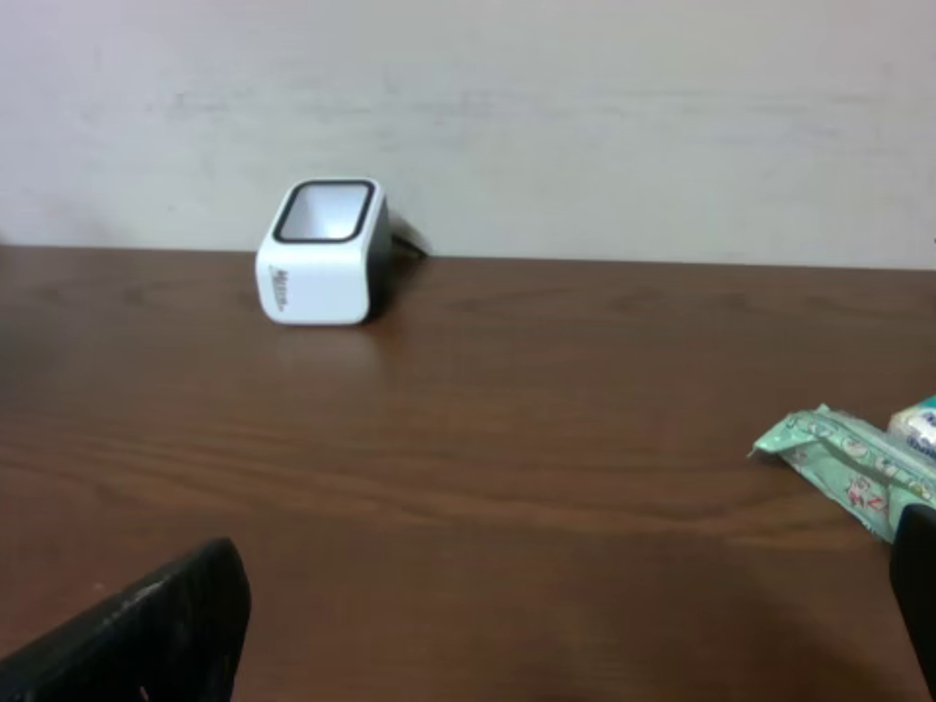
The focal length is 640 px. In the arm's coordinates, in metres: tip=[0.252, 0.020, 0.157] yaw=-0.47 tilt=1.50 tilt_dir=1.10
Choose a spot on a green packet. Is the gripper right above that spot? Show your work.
Green packet: at (866, 470)
Where the gripper would land: below the image
Error right in the image ~ 0.149 m
Error up in the image ~ 0.170 m
Image right, in the arm's axes = (cos(yaw), sin(yaw)) = (cos(-0.47), sin(-0.47)) = (0.892, -0.453)
Image up, in the arm's axes = (-sin(yaw), cos(yaw)) = (0.453, 0.892)
Move = error right * image right + error up * image up = 0.149 * (0.892, -0.453) + 0.170 * (0.453, 0.892) = (0.210, 0.084) m
Target = tip + move = (0.252, 0.020) + (0.210, 0.084) = (0.462, 0.104) m
Distance to move = sqrt(0.210**2 + 0.084**2) = 0.226 m
Lined up (within 0.02 m)? 0.226 >= 0.02, so no
